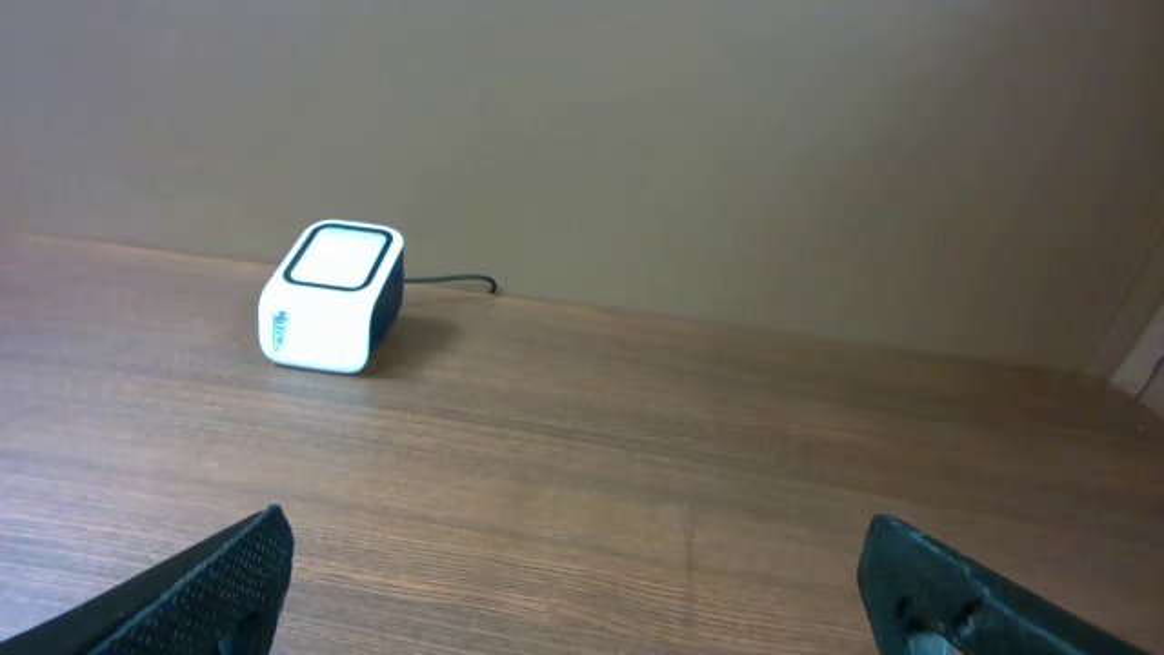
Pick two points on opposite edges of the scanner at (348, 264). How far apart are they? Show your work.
Physical size ≈ 11.5 cm
Edge pixels: (324, 221), (388, 332)
Apparent size = √((388 - 324)² + (332 - 221)²) = 128 px
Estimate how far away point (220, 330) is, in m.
0.508
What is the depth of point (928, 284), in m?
0.588
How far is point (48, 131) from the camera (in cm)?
60.1
